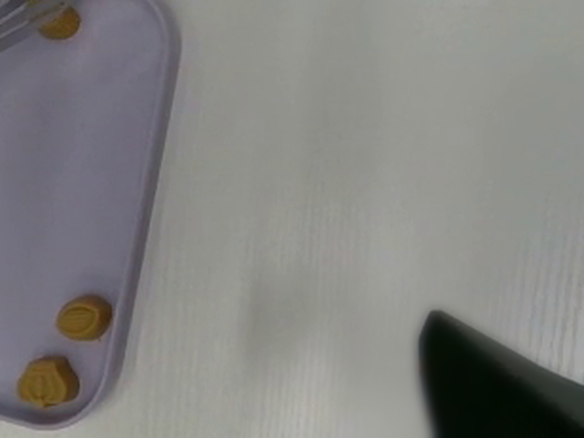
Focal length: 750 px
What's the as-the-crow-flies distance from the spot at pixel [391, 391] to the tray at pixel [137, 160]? 0.159 m.
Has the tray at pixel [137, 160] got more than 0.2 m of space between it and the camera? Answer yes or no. Yes.
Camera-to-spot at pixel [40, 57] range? 0.364 m.
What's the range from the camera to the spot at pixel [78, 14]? 0.361 m.
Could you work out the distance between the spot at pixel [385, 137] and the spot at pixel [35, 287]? 0.183 m.
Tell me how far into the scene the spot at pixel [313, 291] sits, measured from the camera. 0.340 m.
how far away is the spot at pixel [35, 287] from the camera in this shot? 0.356 m.
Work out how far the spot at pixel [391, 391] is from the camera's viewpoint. 0.332 m.
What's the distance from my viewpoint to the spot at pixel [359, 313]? 0.336 m.
